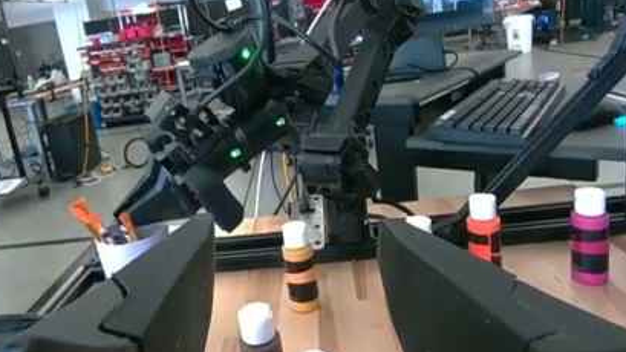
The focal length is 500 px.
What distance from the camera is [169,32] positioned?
16.719ft

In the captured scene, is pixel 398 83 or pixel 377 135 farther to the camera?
pixel 398 83

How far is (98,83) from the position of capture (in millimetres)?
5088

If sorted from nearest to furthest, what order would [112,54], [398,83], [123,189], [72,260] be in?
[398,83] → [72,260] → [123,189] → [112,54]

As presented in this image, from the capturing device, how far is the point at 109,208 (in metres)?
3.43

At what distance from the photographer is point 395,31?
2.296 ft

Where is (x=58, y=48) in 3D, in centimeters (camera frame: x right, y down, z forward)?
(-265.3, -133.2, 482.7)

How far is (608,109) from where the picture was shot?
865 millimetres

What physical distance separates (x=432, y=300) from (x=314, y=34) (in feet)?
1.84

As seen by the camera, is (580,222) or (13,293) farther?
(13,293)

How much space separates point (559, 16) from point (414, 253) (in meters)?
5.58

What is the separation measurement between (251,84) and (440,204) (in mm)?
428

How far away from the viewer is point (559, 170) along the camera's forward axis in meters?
0.82

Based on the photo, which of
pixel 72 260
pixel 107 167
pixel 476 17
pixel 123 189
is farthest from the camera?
pixel 107 167

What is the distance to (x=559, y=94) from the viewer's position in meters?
1.04

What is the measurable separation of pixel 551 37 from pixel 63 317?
5644 millimetres

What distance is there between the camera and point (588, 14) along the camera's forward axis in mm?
4933

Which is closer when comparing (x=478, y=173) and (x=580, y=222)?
(x=580, y=222)

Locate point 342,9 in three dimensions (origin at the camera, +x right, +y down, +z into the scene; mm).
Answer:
(35, -212, 630)

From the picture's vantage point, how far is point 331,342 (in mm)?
507

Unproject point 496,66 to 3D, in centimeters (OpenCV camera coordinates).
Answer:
(43.2, -26.3, 122.8)

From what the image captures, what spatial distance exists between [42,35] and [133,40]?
92.6 centimetres

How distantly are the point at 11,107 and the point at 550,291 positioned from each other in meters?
4.54
